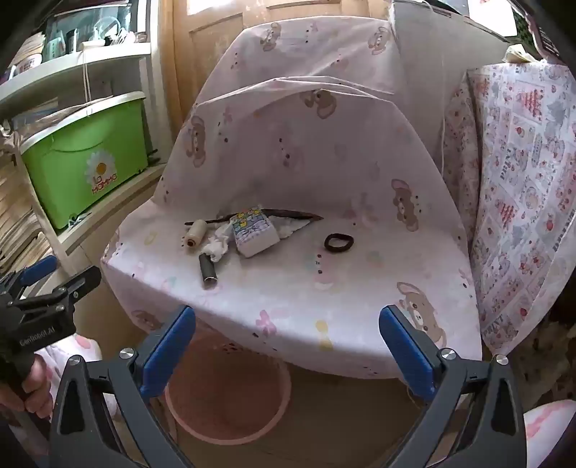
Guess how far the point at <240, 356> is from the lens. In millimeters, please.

~482 mm.

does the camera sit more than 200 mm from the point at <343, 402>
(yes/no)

Yes.

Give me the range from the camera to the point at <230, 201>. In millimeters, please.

~387 mm.

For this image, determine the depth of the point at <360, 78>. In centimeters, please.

~32.7 cm.

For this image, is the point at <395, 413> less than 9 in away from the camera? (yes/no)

No.

